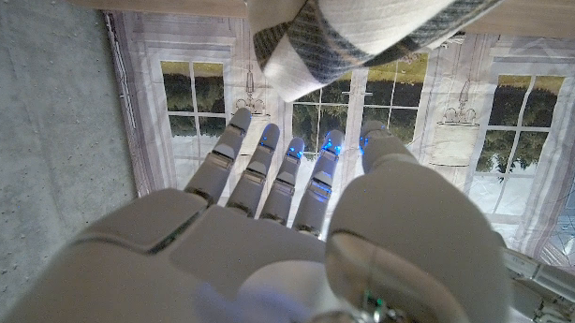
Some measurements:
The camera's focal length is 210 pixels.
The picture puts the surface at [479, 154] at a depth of 58.4 cm.
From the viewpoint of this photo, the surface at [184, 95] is 59.5 cm away.
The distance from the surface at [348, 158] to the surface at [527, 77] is 48.6 cm.
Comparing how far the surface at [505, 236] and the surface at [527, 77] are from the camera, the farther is the surface at [505, 236].
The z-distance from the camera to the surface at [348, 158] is 61.0 cm.
